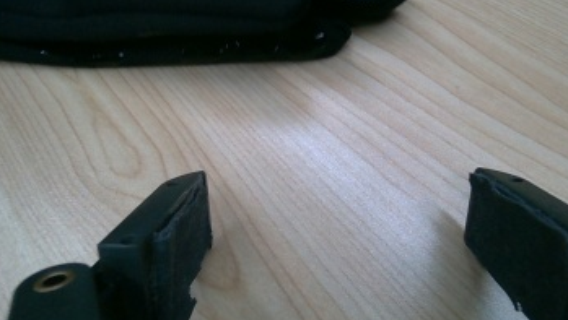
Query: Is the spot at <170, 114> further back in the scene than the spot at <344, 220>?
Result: Yes.
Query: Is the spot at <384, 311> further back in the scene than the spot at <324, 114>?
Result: No.
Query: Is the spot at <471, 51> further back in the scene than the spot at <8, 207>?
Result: Yes.
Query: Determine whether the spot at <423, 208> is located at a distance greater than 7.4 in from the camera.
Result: No.
